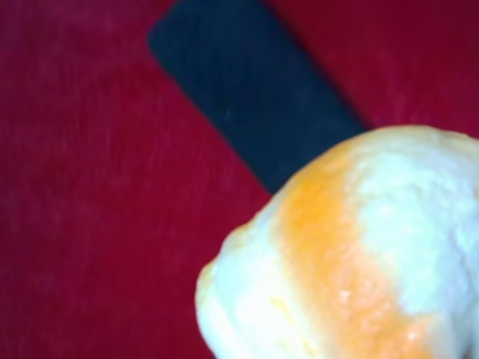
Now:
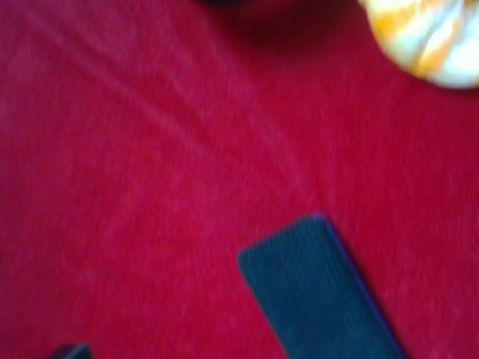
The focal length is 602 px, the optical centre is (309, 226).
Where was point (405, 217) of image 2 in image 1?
out of view
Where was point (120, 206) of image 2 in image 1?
[3, 30]
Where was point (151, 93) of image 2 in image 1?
out of view
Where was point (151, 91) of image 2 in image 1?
out of view
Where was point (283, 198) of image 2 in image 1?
out of view
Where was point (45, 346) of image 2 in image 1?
out of view
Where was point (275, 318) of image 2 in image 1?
[209, 105]
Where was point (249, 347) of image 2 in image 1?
[194, 161]
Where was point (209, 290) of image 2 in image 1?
[132, 105]
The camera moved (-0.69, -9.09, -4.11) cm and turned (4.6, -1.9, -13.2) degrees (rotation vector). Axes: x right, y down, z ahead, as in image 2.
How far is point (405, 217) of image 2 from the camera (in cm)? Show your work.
In image 1: out of view, so can't triangulate
Depth by eye ≈ 33.4 cm
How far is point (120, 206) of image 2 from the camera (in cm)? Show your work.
In image 1: (3, 30)
Lens distortion: small
With the camera's turn undone = (3, 30) rotated by (-4.6, 1.9, 13.2) degrees = (80, 25)
Disparity in y = 25 - 206 = -181 px
Pixels from centre = 25 - 226 = -201 px
Depth = (focal length * move down - pixels from centre * move ahead) / disparity = (602 * (-9.09) - (-201) * (-4.11)) / (-181) = (-5472.18 - 826.11) / (-181) = -6298.29 / (-181) = 34.8 cm
